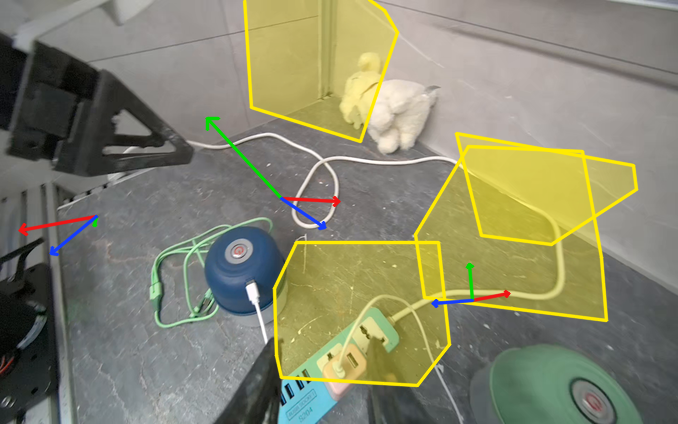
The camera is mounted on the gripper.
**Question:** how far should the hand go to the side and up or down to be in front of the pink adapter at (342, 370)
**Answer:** Right by 14 millimeters; down by 133 millimeters

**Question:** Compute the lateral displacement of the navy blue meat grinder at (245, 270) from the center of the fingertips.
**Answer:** Left by 87 millimeters

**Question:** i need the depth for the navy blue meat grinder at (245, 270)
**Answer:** 246 millimeters

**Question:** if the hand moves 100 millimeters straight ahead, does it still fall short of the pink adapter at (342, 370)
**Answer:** No

